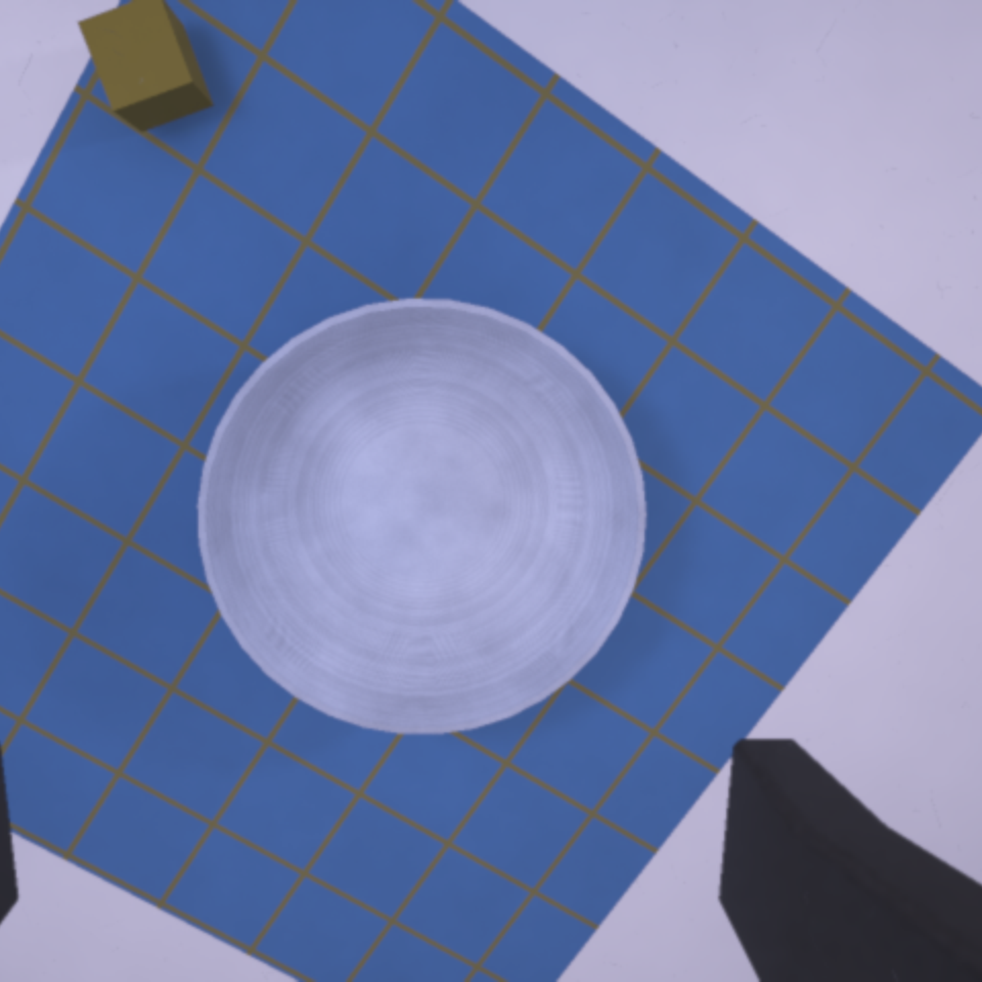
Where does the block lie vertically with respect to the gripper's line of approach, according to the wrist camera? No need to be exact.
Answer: 16 cm up.
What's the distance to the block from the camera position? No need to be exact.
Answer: 30 cm.
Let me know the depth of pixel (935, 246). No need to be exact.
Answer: 36 cm.
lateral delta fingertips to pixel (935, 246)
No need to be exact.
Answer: 24 cm right.
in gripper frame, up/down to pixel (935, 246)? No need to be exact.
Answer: 9 cm up.
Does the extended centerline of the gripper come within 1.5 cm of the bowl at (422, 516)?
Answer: Nope.
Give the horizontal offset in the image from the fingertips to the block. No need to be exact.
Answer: 10 cm left.
